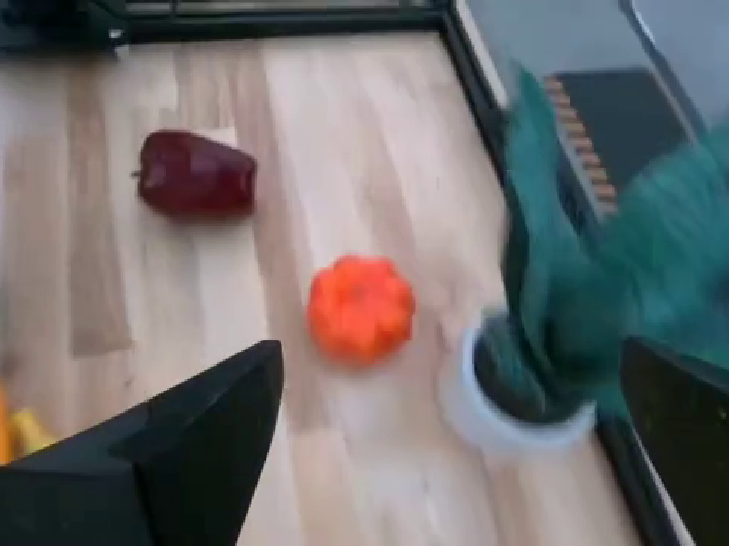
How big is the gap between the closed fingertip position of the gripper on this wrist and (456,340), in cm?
29.2

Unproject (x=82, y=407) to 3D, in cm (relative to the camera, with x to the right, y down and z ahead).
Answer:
(-18.7, 9.0, 34.1)

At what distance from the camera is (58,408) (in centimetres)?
33.9

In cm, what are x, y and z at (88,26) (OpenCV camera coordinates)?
(-23.6, -21.2, 44.0)

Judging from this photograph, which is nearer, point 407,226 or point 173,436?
point 173,436

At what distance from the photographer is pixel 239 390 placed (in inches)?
3.31

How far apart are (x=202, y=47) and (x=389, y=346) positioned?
357 millimetres

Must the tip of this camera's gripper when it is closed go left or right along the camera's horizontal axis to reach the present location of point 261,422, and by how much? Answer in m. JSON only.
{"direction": "left", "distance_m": 0.038}

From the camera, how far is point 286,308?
38.7 centimetres

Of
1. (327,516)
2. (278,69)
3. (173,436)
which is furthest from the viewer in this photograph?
(278,69)

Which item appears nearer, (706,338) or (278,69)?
(706,338)

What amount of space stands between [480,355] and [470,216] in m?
0.170

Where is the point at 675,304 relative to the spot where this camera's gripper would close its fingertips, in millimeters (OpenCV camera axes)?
(105, -6, 79)

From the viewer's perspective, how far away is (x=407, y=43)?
531 millimetres

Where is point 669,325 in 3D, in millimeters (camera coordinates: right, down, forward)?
(123, 21, 188)

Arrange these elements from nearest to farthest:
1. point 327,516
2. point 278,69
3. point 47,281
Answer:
point 327,516 → point 47,281 → point 278,69

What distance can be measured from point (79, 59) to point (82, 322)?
0.256 m

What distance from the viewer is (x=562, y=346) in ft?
0.735

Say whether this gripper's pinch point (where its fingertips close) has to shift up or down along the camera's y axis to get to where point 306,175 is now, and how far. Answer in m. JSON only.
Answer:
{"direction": "up", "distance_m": 0.105}

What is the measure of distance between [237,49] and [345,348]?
0.335m

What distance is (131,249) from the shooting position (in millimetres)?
393

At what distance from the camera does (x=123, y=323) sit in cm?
36.8

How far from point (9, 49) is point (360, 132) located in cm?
29.6

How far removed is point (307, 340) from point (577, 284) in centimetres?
22.3

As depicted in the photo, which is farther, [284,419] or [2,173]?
[2,173]

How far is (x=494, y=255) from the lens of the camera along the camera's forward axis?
432 millimetres

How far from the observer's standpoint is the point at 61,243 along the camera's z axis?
0.388 metres
